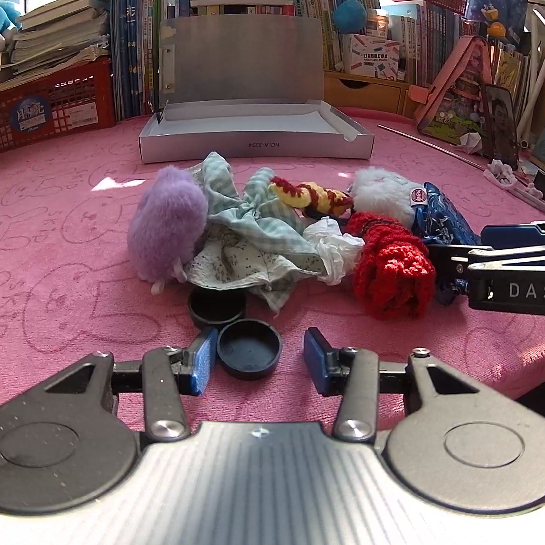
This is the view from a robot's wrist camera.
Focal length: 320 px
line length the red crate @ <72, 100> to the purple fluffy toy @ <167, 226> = 0.533 metres
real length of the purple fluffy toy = 0.072 metres
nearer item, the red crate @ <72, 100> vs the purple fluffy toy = the purple fluffy toy
